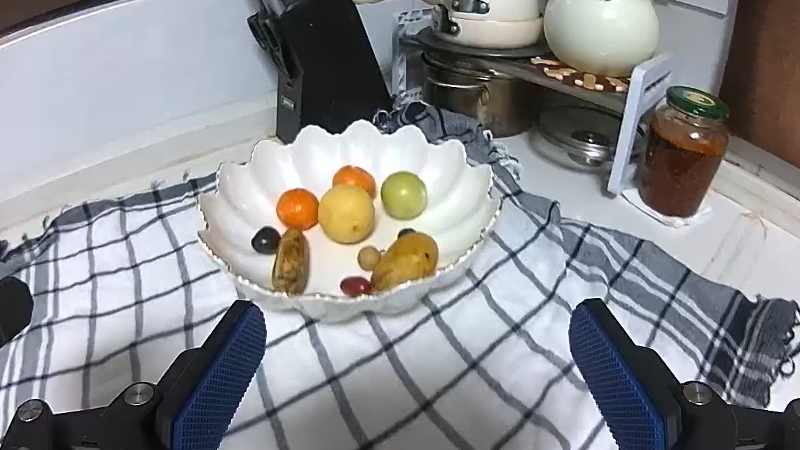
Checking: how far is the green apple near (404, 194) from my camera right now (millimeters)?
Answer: 433 millimeters
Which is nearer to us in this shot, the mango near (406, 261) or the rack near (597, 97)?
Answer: the mango
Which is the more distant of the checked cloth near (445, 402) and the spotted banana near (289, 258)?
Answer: the spotted banana
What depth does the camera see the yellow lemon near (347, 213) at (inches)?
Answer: 15.5 inches
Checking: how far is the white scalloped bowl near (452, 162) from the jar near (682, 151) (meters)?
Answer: 0.268 meters
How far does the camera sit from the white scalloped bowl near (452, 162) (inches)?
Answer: 18.5 inches
